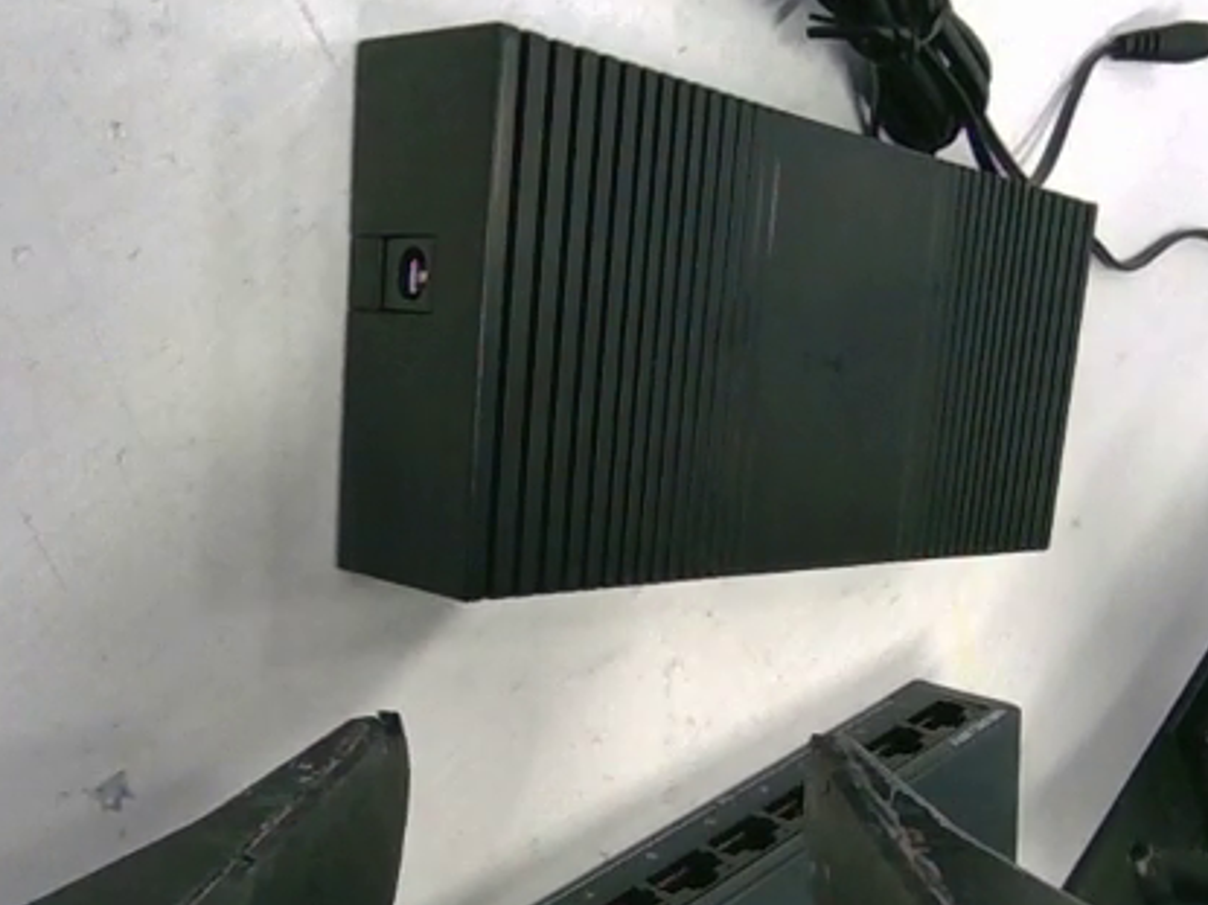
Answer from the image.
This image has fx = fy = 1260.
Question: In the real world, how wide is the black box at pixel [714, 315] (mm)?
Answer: 64 mm.

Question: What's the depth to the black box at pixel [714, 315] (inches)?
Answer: 6.7 in.

